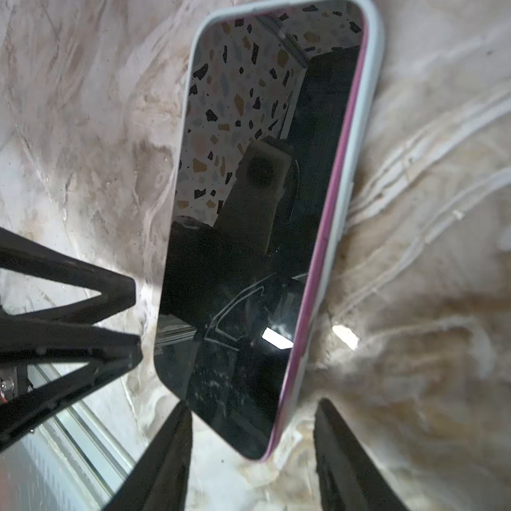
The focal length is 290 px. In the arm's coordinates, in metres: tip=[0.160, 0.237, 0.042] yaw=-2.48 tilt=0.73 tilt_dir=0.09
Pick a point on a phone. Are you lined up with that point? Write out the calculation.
Phone: at (284, 66)
Spot straight below the gripper: (270, 399)
Offset right in the picture ~ 0.000 m
Offset up in the picture ~ 0.108 m
Picture right, in the arm's axes = (cos(yaw), sin(yaw)) = (cos(-2.48), sin(-2.48)) = (-0.789, -0.614)
Picture up, in the arm's axes = (-sin(yaw), cos(yaw)) = (0.614, -0.789)
Move = offset right * picture right + offset up * picture up = 0.000 * (-0.789, -0.614) + 0.108 * (0.614, -0.789) = (0.066, -0.085) m
Goal = tip + move = (0.160, 0.237) + (0.066, -0.085) = (0.226, 0.152) m
Distance to move = sqrt(0.066**2 + (-0.085)**2) = 0.108 m
Lined up (within 0.02 m)? 0.108 >= 0.02, so no
